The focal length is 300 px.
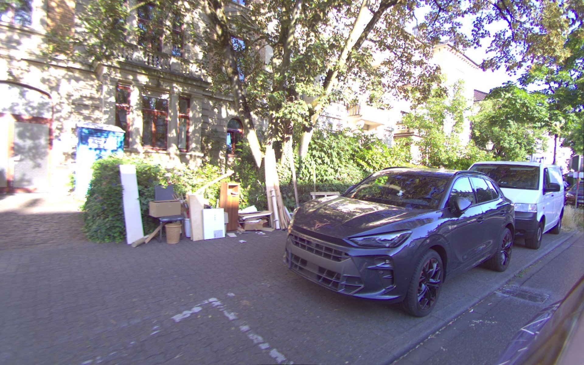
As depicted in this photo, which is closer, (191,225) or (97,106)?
(191,225)

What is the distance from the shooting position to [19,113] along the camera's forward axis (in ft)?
34.4

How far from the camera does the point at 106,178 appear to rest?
559cm

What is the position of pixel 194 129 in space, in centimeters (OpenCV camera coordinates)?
(-398, -203, 1284)

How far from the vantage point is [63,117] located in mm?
11022

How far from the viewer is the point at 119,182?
5.86 m

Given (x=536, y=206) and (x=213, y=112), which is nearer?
(x=536, y=206)

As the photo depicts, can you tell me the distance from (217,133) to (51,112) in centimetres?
642

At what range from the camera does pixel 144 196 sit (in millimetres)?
5935

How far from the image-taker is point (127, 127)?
11.5 metres

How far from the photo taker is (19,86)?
10490 millimetres

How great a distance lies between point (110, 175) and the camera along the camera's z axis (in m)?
5.72

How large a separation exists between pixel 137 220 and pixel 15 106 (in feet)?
28.7

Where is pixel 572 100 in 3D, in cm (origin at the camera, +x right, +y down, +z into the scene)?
(1060, -281, 1126)

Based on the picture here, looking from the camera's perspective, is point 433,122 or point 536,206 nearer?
point 536,206

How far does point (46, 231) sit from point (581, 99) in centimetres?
1628

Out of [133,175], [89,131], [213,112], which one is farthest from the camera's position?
[213,112]

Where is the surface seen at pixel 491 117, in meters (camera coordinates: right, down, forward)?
(7.73, -2.24, 11.46)

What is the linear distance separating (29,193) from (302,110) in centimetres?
1010

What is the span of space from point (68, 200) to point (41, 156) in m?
2.77

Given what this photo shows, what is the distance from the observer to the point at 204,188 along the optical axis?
6937mm

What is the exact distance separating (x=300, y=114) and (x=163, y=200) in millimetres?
3432

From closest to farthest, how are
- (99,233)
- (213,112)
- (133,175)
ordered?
(99,233) < (133,175) < (213,112)
